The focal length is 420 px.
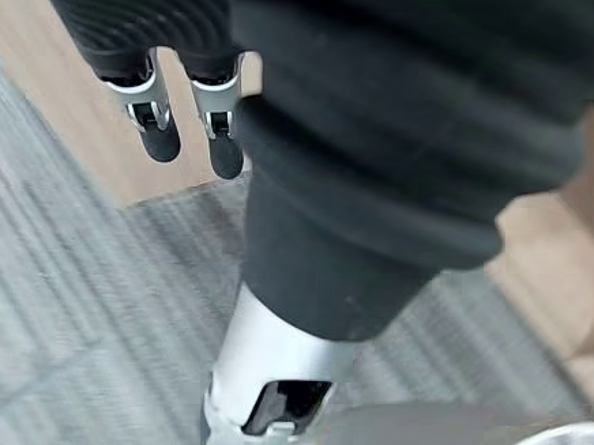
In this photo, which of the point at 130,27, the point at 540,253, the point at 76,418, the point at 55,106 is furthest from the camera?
the point at 540,253

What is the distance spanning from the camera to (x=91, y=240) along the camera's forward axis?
0.599 metres

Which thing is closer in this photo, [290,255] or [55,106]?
[290,255]

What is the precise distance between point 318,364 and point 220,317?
0.530 meters

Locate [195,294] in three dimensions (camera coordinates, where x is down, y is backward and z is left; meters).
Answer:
(0.102, -0.591, 0.145)

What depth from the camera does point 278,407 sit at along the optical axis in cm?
9.1

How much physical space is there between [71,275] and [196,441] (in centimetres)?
29.2

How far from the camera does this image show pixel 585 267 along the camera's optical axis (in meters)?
0.605

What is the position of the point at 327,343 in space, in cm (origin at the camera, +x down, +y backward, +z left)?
(2.1, -7.4, -0.5)

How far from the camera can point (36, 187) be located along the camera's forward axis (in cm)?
61.7

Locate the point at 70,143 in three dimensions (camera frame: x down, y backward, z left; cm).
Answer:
(-7.9, -42.0, 22.7)

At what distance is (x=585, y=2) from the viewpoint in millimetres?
48

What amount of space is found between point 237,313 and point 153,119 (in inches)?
4.20

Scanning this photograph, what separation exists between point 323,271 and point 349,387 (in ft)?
1.827

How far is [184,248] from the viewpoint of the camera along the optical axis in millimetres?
612

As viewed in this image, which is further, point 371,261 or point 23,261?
point 23,261

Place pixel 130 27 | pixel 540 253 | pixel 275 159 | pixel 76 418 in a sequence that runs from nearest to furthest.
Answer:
pixel 275 159
pixel 130 27
pixel 76 418
pixel 540 253

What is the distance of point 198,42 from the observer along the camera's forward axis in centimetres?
9.3

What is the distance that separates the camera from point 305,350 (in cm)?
7.6

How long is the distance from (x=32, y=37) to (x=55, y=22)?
2.1cm

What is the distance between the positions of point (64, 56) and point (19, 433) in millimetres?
473

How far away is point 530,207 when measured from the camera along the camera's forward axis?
628mm

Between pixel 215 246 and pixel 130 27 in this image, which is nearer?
pixel 130 27
